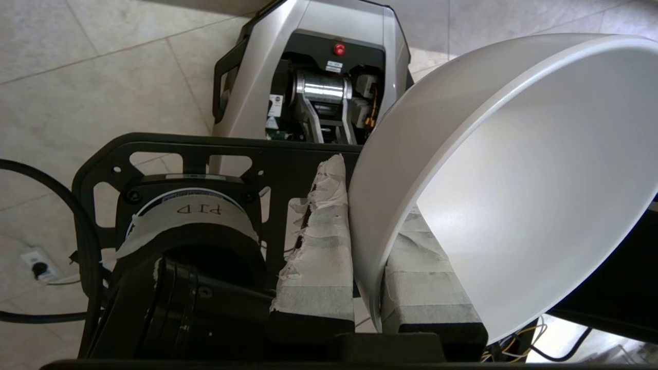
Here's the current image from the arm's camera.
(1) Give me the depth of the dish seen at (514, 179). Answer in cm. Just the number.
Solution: 17.8
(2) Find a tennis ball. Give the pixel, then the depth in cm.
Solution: No tennis ball in this image.
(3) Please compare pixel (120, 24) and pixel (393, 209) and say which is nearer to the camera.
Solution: pixel (393, 209)
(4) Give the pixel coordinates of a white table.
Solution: White table not found.
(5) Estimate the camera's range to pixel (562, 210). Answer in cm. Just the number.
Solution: 17.9
